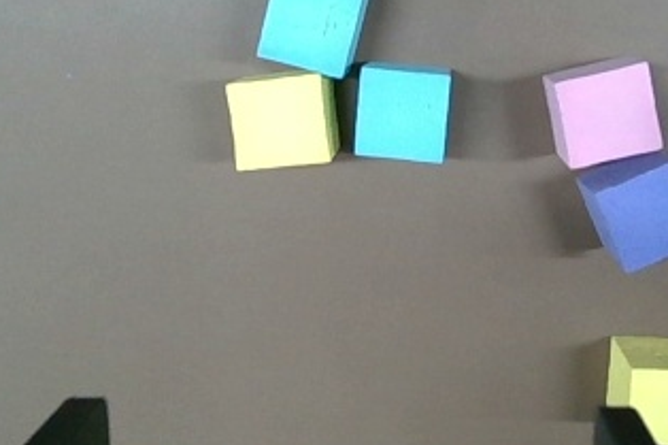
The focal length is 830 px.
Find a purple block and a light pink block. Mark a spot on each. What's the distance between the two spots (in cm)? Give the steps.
Purple block: at (641, 207), depth ≈ 55.4 cm
Light pink block: at (603, 107), depth ≈ 54.5 cm
Gap in the image plane ≈ 7.2 cm
Depth gap = 55.4 - 54.5 = 0.9 cm
Straight-line distance = √(gap in the image plane² + depth gap²) = √(7.2² + 0.9²) = 7.3 cm
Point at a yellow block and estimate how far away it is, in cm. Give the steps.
Location: (281, 111)
Opposite edges: (233, 125), (335, 114)
Apparent size = √((335 - 233)² + (125 - 114)²) = 103 px
Real size ≈ 6.8 cm
Depth = focal length · real size / apparent size = 830 · 6.8 / 103 = 54.8 cm
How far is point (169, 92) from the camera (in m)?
0.607
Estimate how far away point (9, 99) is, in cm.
60.9
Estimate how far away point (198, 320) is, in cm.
63.4
